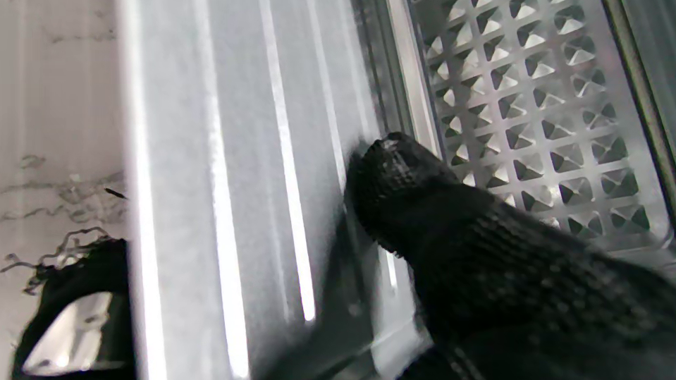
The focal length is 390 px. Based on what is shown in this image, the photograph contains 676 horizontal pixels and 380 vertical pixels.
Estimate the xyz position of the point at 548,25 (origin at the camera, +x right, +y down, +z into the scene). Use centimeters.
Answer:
(13.4, -10.6, 25.7)

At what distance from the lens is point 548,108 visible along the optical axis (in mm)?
264

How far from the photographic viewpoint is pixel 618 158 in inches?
9.30

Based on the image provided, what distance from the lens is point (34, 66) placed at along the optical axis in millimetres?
113

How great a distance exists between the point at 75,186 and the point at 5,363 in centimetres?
5.2

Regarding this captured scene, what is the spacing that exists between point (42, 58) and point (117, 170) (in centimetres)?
4.2

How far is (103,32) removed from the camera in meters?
0.14

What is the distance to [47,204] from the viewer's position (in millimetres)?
108

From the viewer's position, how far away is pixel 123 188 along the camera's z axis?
0.424 ft

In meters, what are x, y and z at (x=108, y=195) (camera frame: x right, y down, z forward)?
(-0.078, 0.002, 0.124)

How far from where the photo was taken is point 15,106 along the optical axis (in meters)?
0.11

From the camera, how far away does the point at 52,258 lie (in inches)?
4.19

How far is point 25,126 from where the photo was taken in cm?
10.7

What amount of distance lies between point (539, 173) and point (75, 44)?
0.892 ft

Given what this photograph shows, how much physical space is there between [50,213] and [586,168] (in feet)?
0.93

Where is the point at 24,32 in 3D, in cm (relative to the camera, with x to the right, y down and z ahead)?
(-9.9, -5.0, 11.2)

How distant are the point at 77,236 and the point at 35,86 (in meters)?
0.05
